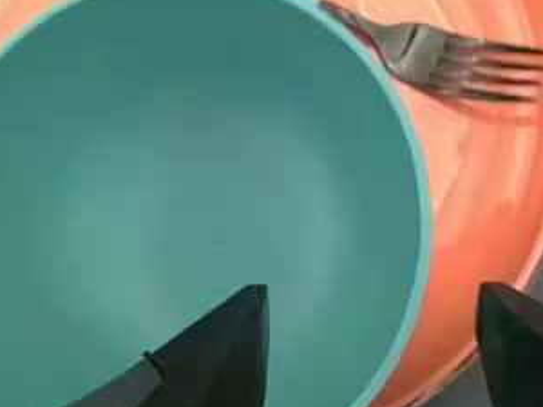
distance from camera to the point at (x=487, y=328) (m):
0.10
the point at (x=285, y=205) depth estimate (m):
0.21
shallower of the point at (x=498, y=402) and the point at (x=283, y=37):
point at (x=498, y=402)
